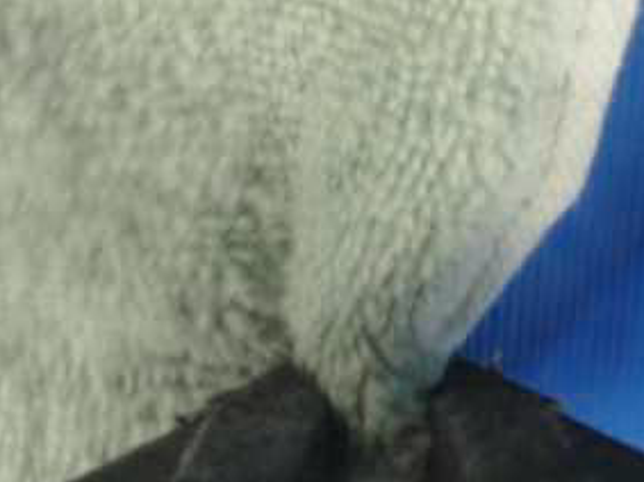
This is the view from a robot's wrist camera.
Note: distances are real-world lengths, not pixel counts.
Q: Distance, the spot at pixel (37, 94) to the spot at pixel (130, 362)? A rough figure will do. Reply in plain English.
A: The straight-line distance between the spot at pixel (37, 94) and the spot at pixel (130, 362) is 0.03 meters.
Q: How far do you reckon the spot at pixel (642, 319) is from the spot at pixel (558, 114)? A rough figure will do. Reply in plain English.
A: Taking depth into account, the spot at pixel (642, 319) and the spot at pixel (558, 114) are 0.03 meters apart.
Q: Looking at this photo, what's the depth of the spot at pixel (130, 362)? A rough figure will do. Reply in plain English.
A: The z-distance from the camera to the spot at pixel (130, 362) is 0.14 meters.
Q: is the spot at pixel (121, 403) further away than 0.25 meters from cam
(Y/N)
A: N
